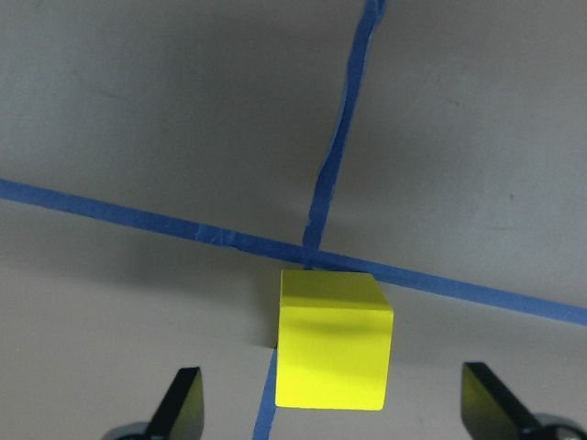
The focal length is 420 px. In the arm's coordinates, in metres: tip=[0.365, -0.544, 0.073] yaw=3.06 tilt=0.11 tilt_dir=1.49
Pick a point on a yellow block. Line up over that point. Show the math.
Yellow block: pixel (335, 313)
Going straight down, the gripper lands at: (324, 343)
Error right in the image ≈ 0.004 m
Error up in the image ≈ 0.012 m
Image right, in the arm's axes = (cos(yaw), sin(yaw)) = (cos(3.06), sin(3.06)) = (-0.997, 0.082)
Image up, in the arm's axes = (-sin(yaw), cos(yaw)) = (-0.082, -0.997)
Move = error right × image right + error up × image up = 0.004 × (-0.997, 0.082) + 0.012 × (-0.082, -0.997) = (-0.005, -0.012) m
New position = tip + move = (0.365, -0.544) + (-0.005, -0.012) = (0.360, -0.556) m
Length of the move = √((-0.005)² + (-0.012)²) = 0.013 m
Lined up before the move (within 0.02 m)? 0.013 < 0.02, so yes
